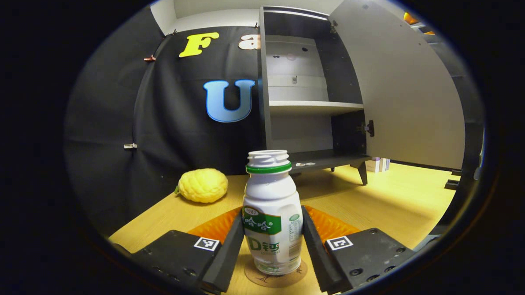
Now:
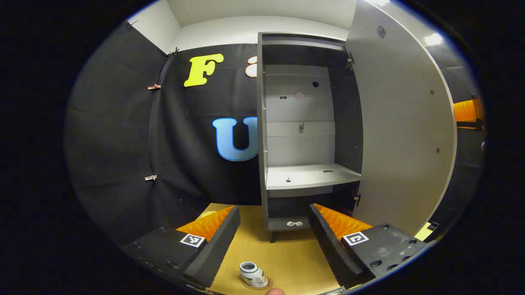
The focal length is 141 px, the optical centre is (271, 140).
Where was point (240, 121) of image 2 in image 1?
[232, 83]
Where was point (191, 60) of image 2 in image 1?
[188, 37]
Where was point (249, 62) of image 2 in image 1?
[242, 39]
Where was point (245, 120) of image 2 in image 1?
[236, 83]
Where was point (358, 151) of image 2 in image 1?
[354, 87]
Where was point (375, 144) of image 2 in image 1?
[368, 72]
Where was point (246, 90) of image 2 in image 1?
[239, 58]
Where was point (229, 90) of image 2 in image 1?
[222, 59]
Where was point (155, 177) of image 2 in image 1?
[135, 146]
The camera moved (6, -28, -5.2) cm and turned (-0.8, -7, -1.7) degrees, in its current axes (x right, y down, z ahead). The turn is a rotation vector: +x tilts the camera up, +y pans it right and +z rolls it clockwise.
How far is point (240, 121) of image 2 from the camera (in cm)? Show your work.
In image 1: (232, 83)
Lens distortion: too large to triangulate
Estimated depth ≈ 85.1 cm
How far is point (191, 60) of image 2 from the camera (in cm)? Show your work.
In image 1: (188, 37)
Lens distortion: too large to triangulate
Estimated depth ≈ 79.8 cm
